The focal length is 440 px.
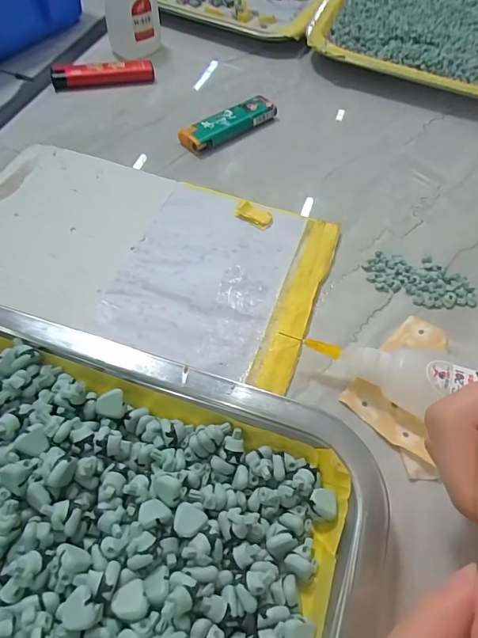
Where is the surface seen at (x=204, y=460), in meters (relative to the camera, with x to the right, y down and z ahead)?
(-0.015, 0.061, 0.192)

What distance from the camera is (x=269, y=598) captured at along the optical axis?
0.162 m

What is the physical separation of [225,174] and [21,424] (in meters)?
0.207

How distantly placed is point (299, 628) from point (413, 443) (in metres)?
0.094

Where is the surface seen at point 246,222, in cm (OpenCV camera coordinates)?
(0.5, -6.0, 27.6)

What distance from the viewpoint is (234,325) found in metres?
0.234

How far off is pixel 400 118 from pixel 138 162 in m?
0.215

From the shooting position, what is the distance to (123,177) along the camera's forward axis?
29.7 centimetres

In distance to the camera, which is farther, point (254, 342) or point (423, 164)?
point (423, 164)

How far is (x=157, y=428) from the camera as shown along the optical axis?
19.3cm

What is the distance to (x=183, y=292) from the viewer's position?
24.4 cm

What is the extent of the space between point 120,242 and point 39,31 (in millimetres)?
279

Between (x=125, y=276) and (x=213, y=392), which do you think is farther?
(x=125, y=276)

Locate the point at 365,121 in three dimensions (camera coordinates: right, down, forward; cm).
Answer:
(10.0, -15.7, 35.3)

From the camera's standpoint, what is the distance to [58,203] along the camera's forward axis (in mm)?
279

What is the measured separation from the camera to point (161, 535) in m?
0.168

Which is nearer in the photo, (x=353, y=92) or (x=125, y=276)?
(x=125, y=276)

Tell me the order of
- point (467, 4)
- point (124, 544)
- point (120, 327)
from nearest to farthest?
point (124, 544)
point (120, 327)
point (467, 4)

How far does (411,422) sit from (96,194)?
0.229 m

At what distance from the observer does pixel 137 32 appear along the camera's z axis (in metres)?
0.375

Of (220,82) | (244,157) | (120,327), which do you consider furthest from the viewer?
(220,82)

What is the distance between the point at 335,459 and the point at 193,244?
0.147 m

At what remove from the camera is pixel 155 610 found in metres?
0.153
